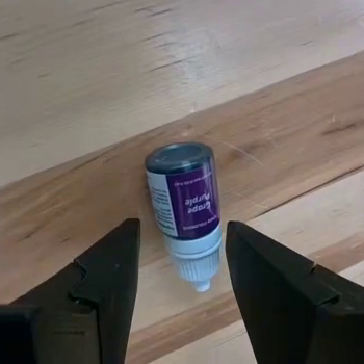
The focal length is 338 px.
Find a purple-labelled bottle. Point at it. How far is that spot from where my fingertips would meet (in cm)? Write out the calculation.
Where the fingertips would meet: at (189, 239), depth ≈ 11.0 cm
Purple-labelled bottle: at (185, 210), depth ≈ 9.3 cm
Forward = object depth - fingertip depth = 9.3 - 11.0 = -1.7 cm
Right of the fingertips ≈ -0.2 cm
Down from the fingertips ≈ -1.1 cm
Distance = √(forward² + right² + down²) = √((-1.7)² + (-0.2)² + (-1.1)²) = 2.0 cm
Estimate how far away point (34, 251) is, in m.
0.10
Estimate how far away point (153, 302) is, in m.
0.12
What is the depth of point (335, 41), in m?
0.10
